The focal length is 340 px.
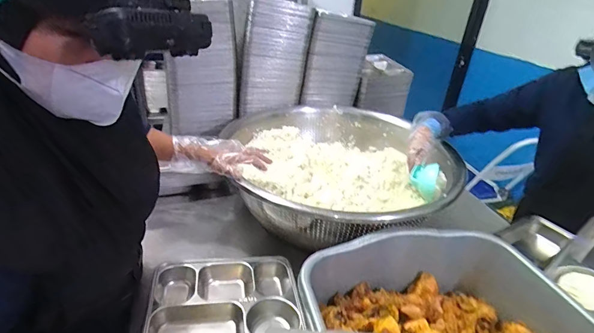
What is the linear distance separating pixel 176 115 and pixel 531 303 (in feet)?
3.87

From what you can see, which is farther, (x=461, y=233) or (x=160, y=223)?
(x=160, y=223)

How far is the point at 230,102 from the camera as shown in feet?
4.21

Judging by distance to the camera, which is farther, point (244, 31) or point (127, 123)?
point (244, 31)

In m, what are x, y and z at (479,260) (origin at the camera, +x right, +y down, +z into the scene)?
(0.390, 0.202, 0.734)

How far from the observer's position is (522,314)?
693 mm

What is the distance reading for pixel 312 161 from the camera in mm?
1118

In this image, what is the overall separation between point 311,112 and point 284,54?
0.24m

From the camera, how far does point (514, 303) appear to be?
703mm

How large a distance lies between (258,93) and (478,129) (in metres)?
0.75

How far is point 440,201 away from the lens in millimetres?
769

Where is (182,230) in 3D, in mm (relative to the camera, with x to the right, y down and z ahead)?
(-300, 167, 898)

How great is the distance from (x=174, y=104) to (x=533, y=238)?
119.7 centimetres

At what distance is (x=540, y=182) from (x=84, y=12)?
1.11 m

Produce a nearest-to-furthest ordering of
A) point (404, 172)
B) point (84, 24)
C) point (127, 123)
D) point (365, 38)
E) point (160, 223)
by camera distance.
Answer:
1. point (84, 24)
2. point (127, 123)
3. point (160, 223)
4. point (404, 172)
5. point (365, 38)

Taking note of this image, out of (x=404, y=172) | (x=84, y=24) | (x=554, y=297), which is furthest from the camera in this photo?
(x=404, y=172)

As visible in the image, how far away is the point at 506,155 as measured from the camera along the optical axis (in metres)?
2.27

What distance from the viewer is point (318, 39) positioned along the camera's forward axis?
50.93 inches

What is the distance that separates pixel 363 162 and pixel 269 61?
53.7cm

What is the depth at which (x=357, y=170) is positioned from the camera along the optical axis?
3.165 feet

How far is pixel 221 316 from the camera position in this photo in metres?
0.65

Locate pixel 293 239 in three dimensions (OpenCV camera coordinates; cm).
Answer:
(-0.9, 20.8, 97.1)

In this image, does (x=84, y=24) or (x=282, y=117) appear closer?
(x=84, y=24)
